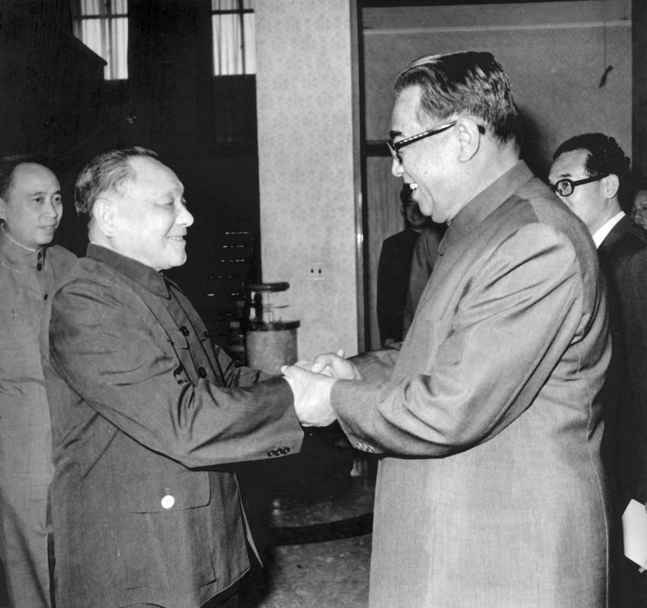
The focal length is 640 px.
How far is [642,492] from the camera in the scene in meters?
2.32

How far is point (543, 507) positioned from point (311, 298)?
14.1ft

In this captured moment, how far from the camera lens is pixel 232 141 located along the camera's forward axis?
1070cm

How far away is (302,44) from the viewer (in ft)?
17.5

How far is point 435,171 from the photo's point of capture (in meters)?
1.53

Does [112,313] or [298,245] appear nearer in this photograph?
[112,313]

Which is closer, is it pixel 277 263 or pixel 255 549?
pixel 255 549

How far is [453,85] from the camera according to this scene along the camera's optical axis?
4.78 ft

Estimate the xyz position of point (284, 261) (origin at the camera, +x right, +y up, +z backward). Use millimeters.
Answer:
(-343, 372, -5531)

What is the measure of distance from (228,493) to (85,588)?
0.42 m

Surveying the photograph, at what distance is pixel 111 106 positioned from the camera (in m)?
9.16

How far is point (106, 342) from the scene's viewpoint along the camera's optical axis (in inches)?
61.0

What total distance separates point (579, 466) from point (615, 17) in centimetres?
774

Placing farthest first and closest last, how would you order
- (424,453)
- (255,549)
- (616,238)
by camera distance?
(616,238) > (255,549) > (424,453)

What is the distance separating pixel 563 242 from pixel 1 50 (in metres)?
5.49

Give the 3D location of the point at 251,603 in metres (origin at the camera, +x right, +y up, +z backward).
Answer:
(-0.37, -1.52, -3.22)

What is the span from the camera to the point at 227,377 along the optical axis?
85.4 inches

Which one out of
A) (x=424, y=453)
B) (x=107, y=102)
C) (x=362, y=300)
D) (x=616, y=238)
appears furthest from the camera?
(x=107, y=102)

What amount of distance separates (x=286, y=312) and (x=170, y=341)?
386cm

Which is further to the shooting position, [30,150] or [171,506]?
[30,150]

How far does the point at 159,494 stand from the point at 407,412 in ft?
2.27

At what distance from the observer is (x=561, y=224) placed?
1.29 metres

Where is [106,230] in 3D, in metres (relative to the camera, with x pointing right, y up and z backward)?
(-0.61, 0.20, -1.78)
